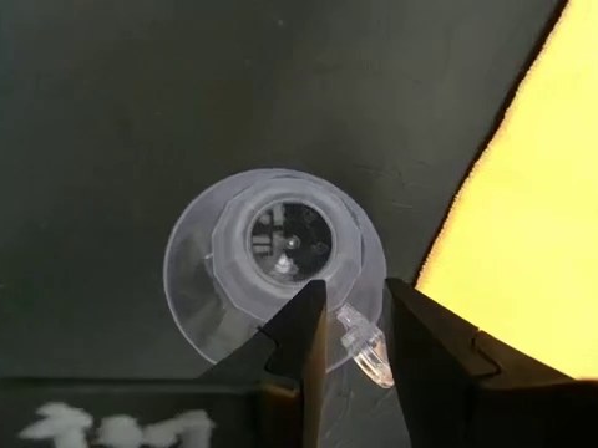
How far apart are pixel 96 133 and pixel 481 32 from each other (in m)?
0.202

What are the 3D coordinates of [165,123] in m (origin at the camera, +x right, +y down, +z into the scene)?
(-0.069, -0.052, 0.211)

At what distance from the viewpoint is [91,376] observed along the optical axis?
0.231 m

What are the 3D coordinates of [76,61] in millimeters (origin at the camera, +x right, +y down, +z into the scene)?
(-114, -83, 211)

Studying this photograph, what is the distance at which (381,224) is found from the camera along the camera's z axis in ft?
0.688

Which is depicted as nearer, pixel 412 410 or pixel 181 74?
pixel 412 410

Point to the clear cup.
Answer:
(275, 269)

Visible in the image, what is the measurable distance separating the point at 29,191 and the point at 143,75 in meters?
0.088

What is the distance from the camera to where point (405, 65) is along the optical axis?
0.656 ft

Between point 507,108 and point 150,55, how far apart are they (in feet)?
0.597

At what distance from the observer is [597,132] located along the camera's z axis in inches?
7.60

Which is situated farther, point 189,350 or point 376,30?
point 189,350

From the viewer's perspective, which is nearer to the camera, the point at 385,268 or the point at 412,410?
the point at 412,410

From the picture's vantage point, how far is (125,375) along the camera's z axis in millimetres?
230

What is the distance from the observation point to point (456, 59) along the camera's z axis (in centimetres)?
19.8

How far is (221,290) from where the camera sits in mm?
212

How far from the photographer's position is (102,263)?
223 mm

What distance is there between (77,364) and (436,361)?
22.7 centimetres
